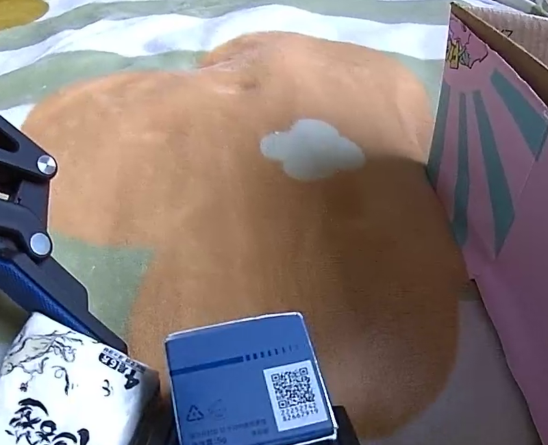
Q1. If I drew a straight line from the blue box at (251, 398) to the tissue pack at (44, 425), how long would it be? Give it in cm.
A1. 5.6

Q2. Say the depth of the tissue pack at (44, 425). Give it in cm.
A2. 8.9

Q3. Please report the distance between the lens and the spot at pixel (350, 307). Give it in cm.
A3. 15.4

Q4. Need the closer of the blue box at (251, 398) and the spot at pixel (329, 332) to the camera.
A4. blue box at (251, 398)

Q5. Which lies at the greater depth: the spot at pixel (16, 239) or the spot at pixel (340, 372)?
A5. spot at pixel (340, 372)

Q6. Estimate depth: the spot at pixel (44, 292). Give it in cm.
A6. 11.2

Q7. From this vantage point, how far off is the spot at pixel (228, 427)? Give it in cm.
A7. 8.8

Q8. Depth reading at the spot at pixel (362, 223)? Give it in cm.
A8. 17.9

